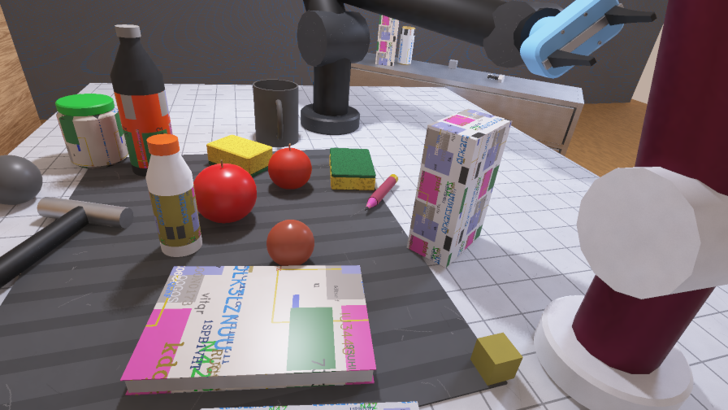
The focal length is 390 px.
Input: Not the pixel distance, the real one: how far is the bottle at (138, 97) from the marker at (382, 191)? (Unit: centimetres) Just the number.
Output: 38.4
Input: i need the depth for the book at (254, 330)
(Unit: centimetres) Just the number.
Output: 35.9
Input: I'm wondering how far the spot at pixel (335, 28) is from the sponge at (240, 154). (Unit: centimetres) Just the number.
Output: 32.5
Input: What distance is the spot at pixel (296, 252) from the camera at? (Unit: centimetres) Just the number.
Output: 43.9
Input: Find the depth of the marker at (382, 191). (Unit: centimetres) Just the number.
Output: 62.0
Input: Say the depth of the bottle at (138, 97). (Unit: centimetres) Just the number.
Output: 56.8
